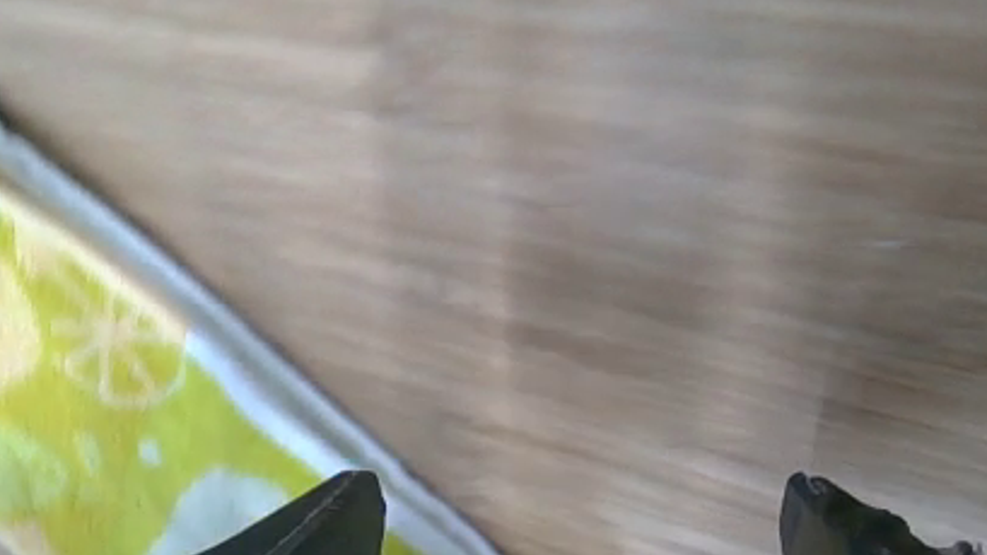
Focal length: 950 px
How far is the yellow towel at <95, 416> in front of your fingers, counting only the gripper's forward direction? 0.066 m forward.
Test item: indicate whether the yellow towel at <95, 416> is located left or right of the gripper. Left, as far as I can tell.
